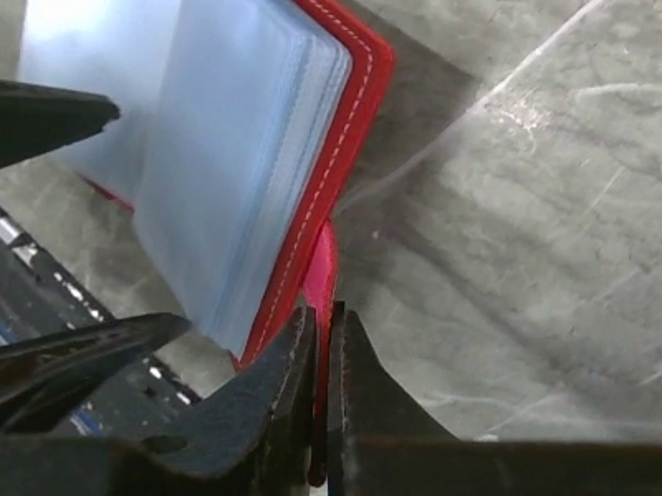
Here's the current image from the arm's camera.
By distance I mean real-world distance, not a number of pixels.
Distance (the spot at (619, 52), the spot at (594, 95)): 10 millimeters
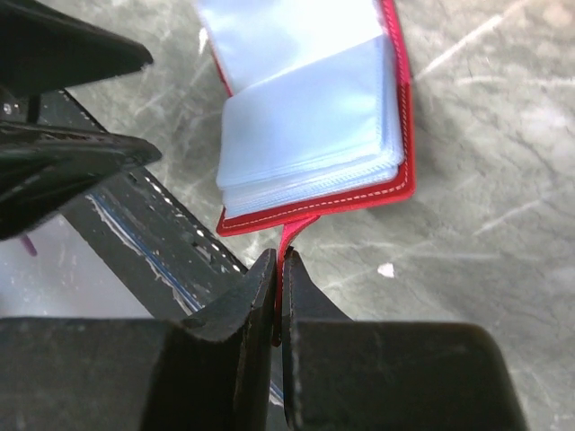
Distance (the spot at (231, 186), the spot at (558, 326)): 168 millimeters
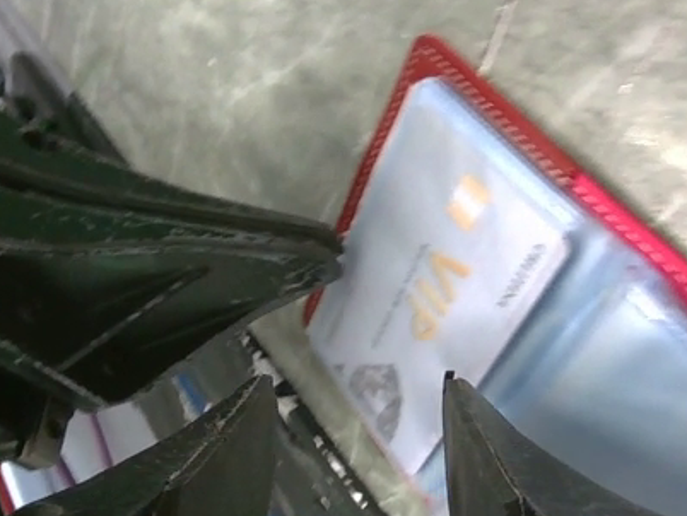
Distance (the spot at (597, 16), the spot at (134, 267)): 123 millimeters
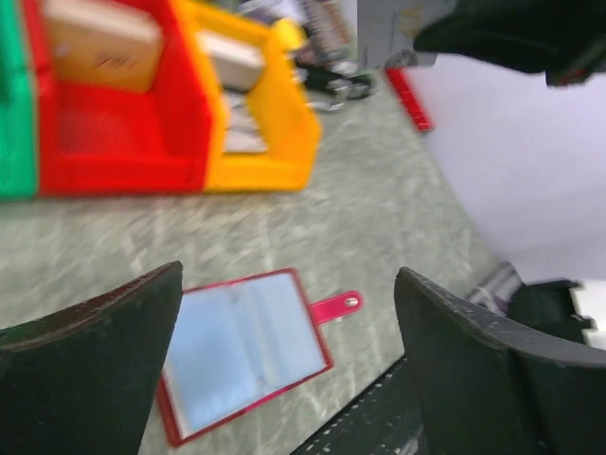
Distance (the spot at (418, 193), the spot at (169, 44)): 435 millimeters
